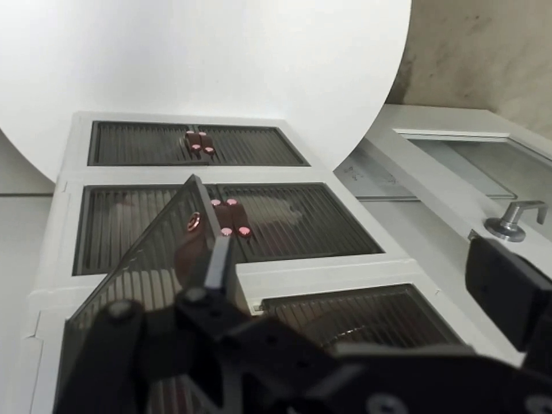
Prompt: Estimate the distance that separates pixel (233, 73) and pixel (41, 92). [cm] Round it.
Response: 39 centimeters

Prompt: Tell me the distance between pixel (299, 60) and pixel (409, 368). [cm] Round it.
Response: 92 centimeters

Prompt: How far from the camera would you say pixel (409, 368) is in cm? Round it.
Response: 9 centimeters

